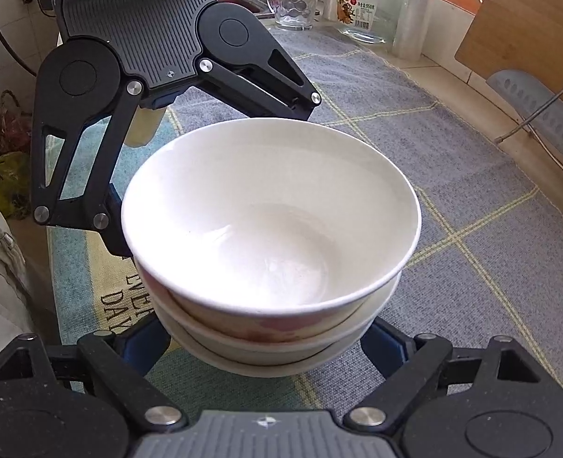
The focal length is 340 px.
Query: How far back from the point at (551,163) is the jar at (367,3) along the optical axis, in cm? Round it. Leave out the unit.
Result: 9
